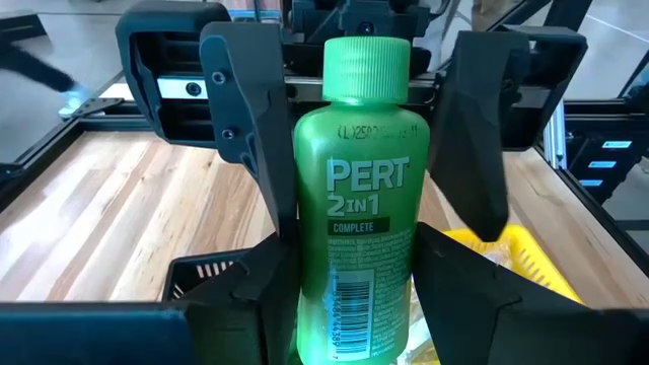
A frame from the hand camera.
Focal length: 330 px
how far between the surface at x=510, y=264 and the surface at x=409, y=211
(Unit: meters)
roughly 0.256 m

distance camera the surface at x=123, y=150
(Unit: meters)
roughly 0.504 m

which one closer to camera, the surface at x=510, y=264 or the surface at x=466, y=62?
the surface at x=466, y=62

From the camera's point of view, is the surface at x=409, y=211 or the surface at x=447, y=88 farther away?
the surface at x=447, y=88

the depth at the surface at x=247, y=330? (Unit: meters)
roughly 0.056 m

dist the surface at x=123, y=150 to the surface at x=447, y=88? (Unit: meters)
roughly 0.524 m

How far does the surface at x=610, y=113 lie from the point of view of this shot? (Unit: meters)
roughly 0.565 m

